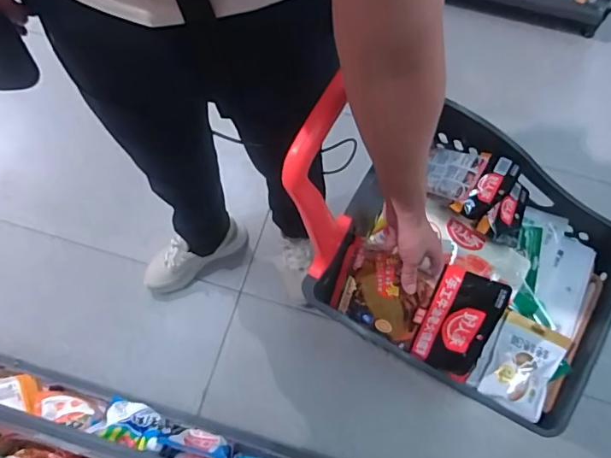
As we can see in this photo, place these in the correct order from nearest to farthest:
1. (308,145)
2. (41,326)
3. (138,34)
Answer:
(308,145), (138,34), (41,326)

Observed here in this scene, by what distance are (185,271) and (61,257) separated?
0.385 metres

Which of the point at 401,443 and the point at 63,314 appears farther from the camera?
the point at 63,314

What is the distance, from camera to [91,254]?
1.408 m

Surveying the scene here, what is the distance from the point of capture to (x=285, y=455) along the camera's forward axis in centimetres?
106.0

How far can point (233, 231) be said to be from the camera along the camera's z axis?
1.282m

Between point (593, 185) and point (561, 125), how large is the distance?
0.238m

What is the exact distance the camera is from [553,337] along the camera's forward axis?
29.79 inches

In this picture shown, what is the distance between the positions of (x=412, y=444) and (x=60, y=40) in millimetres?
1097

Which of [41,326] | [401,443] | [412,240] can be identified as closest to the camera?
[412,240]

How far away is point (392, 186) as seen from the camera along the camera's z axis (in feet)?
1.891

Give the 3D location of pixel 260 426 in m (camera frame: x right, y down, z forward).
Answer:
(-0.111, 0.493, 1.184)

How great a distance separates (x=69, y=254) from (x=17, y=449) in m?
0.658

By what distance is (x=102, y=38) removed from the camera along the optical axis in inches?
23.47

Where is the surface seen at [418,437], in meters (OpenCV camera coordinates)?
(0.284, 0.526, 1.165)

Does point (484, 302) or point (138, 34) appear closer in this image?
point (138, 34)

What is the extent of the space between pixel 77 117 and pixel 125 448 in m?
1.039

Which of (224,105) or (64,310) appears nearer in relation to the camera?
(224,105)

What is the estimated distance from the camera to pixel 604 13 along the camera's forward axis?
135.0cm

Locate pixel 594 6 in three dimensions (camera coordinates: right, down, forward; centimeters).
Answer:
(82.7, -63.6, 134.4)

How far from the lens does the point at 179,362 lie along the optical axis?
1.267 meters

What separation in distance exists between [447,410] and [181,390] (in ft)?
2.231

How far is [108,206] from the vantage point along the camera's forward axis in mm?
1460
